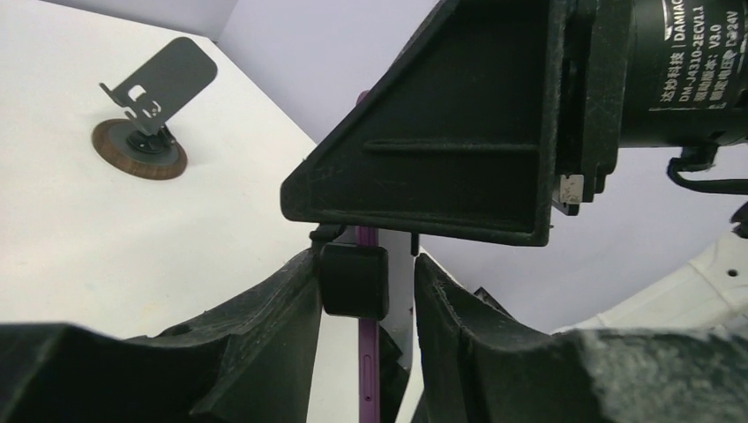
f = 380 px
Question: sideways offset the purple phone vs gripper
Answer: right by 0.2 centimetres

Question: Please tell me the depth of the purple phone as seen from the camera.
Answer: 14.1 centimetres

